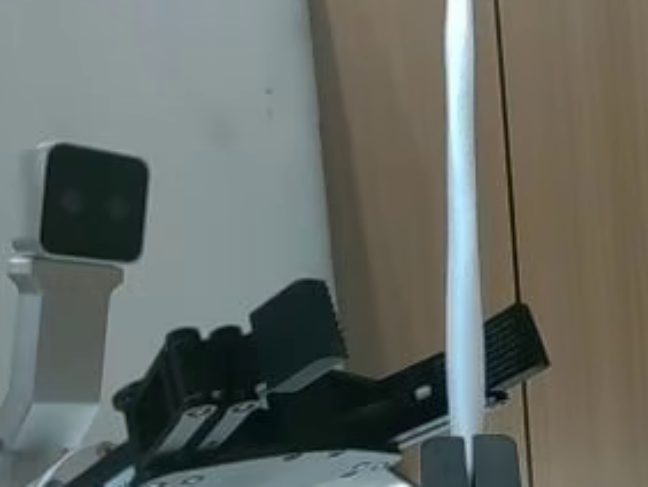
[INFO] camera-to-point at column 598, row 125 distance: 522 mm
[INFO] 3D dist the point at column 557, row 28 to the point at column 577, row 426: 257 mm
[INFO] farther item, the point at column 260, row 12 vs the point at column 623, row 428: the point at column 260, row 12
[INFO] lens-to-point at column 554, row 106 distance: 562 mm
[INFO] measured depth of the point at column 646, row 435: 516 mm
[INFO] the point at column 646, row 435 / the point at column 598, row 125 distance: 186 mm
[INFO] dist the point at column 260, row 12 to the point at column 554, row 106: 453 mm
